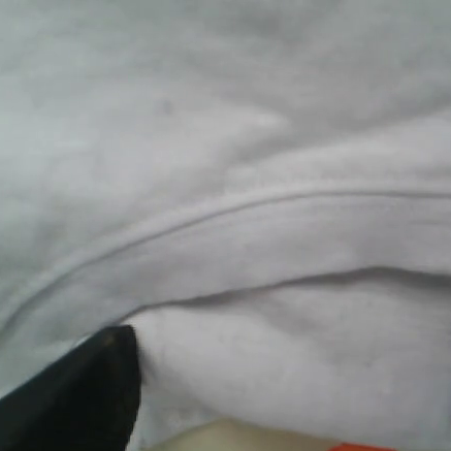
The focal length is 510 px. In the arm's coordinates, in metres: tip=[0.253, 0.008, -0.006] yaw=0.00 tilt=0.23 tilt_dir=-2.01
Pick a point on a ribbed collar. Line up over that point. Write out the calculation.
Ribbed collar: at (312, 232)
Where the gripper would land: (306, 360)
Gap right in the picture ~ 0.001 m
Gap up in the picture ~ 0.033 m
Picture right, in the arm's axes = (cos(yaw), sin(yaw)) = (cos(0.00), sin(0.00)) = (1.000, 0.000)
Picture up, in the arm's axes = (-sin(yaw), cos(yaw)) = (0.000, 1.000)
Move = gap right * picture right + gap up * picture up = 0.001 * (1.000, 0.000) + 0.033 * (0.000, 1.000) = (0.001, 0.033) m
Target = tip + move = (0.253, 0.008) + (0.001, 0.033) = (0.254, 0.041) m
Length of the move = sqrt(0.001**2 + 0.033**2) = 0.033 m
Already lined up (within 0.02 m)? 0.033 >= 0.02, so no
